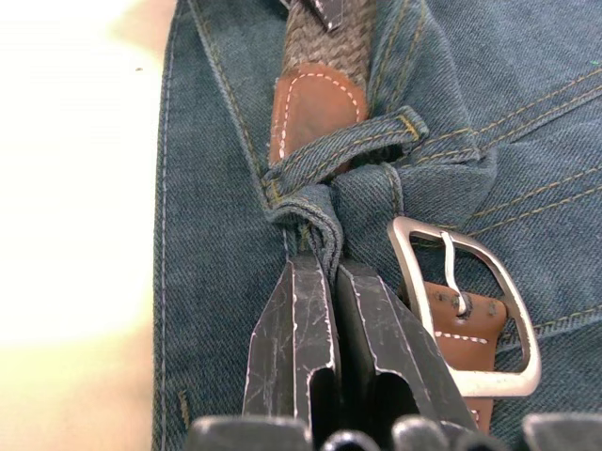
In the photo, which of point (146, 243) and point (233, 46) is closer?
point (146, 243)

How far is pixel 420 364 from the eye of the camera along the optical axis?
0.060 m

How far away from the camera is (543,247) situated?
0.370 feet

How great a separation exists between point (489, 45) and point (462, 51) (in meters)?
0.013

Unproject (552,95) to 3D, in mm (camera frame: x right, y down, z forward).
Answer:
(94, -48, 137)

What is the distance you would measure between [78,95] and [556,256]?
171mm

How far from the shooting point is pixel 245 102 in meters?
0.134

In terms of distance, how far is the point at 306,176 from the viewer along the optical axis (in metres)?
0.106

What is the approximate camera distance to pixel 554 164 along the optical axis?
122 mm

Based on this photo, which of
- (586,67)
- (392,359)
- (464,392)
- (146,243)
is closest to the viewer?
(392,359)

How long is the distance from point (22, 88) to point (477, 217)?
0.546 feet

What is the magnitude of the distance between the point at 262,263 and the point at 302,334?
1.91 inches

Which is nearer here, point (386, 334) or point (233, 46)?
point (386, 334)

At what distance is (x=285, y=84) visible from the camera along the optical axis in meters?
0.126

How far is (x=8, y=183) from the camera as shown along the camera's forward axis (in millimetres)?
120

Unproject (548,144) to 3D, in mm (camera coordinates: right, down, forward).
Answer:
(86, -28, 127)

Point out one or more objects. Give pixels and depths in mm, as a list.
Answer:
- silver buckle (406, 255): 94 mm

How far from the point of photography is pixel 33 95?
0.439 feet
